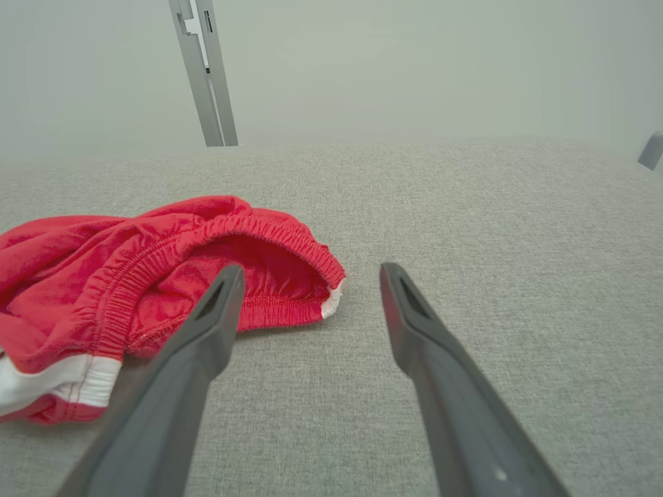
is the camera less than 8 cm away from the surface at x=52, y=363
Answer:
no
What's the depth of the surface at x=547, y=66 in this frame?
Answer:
about 69.9 cm
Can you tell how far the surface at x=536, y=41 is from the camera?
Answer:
about 66.9 cm
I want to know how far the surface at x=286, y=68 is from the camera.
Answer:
about 67.6 cm
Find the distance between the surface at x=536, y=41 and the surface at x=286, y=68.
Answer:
about 48.0 cm
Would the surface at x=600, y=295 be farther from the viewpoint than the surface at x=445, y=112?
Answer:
no
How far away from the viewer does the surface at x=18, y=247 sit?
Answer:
about 17.4 cm
